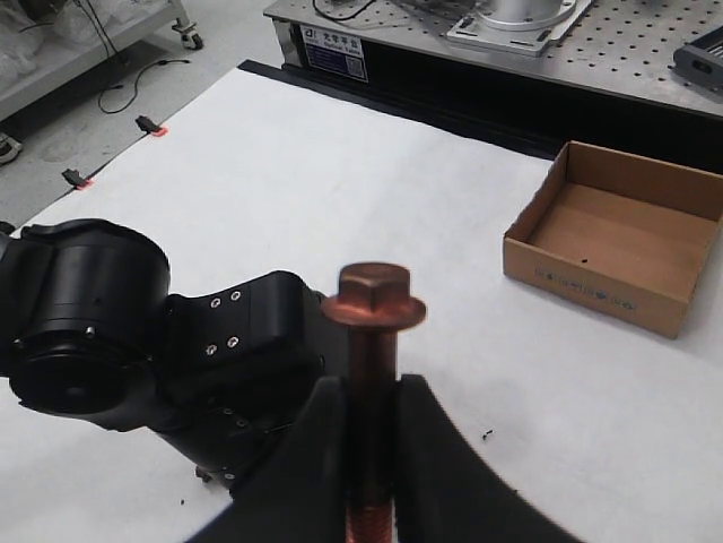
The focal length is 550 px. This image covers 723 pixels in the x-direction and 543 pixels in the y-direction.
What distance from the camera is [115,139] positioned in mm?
2001

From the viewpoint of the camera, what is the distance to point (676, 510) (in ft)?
1.228

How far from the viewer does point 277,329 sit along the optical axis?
0.795 ft

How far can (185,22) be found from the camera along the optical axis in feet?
7.609

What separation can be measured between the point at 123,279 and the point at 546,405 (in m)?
0.331

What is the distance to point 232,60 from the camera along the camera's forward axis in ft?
7.269

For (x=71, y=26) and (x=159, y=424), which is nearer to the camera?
(x=159, y=424)

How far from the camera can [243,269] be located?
0.588 metres

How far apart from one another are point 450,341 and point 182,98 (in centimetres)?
189.7

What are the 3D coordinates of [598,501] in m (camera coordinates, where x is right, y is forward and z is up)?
(0.159, 0.387, -0.177)

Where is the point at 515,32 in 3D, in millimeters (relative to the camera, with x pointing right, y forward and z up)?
(177, 670, 256)

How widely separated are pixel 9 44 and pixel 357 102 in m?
1.944

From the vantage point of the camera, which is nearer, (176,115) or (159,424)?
(159,424)

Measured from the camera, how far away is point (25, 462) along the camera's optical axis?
0.486m

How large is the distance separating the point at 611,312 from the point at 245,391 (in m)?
0.338

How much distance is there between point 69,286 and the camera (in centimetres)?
23.7

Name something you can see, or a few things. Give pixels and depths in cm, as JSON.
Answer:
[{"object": "held bolt", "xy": [372, 307], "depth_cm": 9.4}, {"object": "cardboard box", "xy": [592, 289], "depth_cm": 46.5}]

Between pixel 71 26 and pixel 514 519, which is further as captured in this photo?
pixel 71 26
